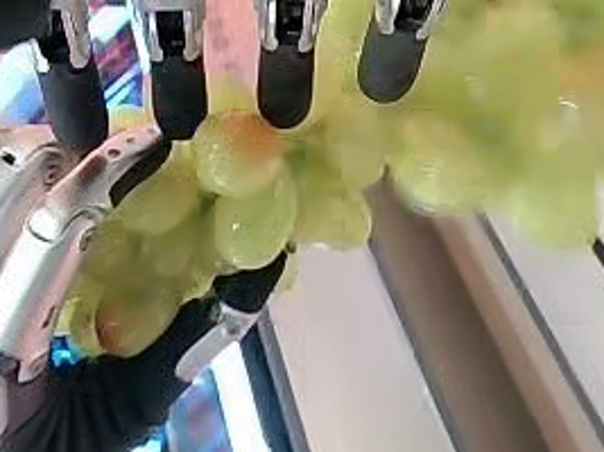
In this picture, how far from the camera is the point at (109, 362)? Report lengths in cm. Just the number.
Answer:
20.2
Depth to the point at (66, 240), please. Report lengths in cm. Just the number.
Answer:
16.2
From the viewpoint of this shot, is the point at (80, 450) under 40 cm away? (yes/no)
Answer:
Yes.
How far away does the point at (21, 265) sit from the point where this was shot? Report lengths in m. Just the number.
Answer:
0.161
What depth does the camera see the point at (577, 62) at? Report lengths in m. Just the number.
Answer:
0.177
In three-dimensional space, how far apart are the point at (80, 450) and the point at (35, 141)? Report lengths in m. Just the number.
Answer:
0.086
